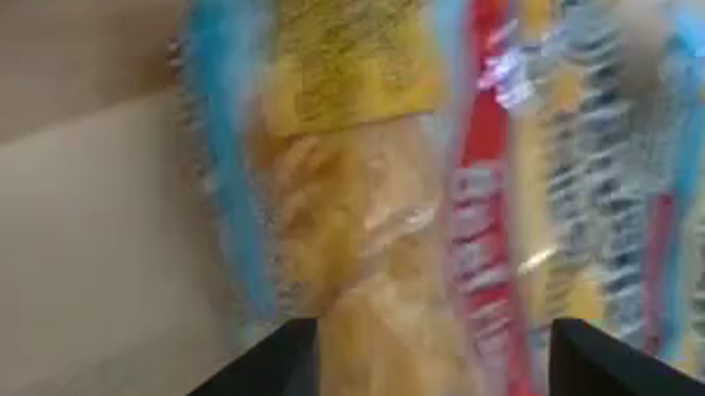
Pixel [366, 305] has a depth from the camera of 14 cm.
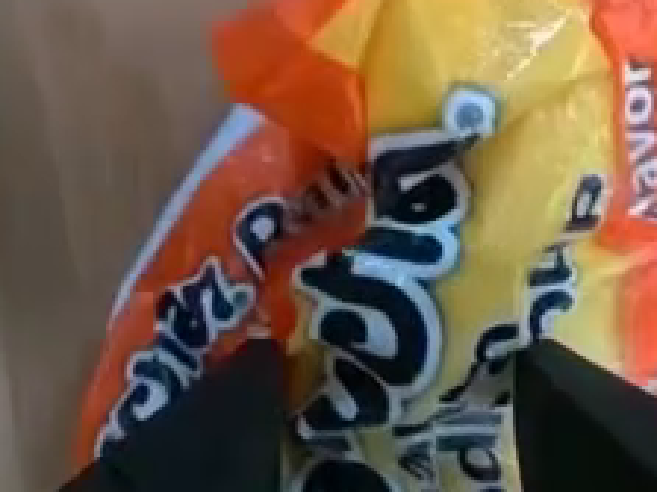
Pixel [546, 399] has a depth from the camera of 9 cm.
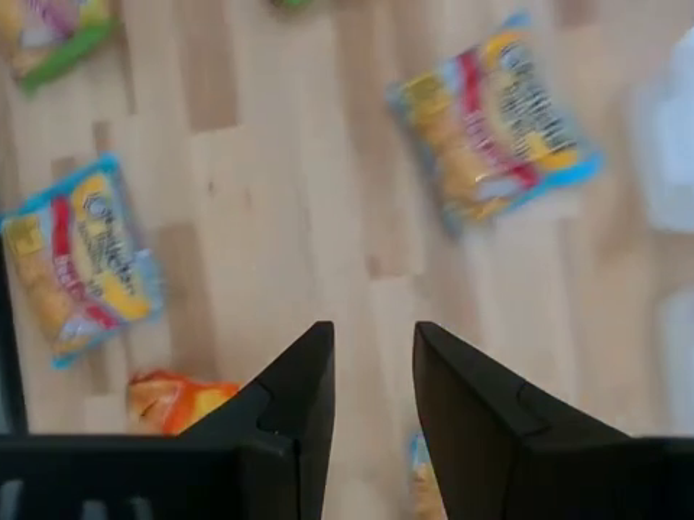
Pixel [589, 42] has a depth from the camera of 38 cm.
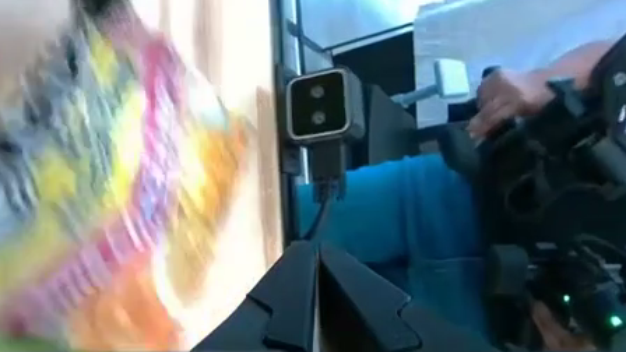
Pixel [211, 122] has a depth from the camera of 25 cm.
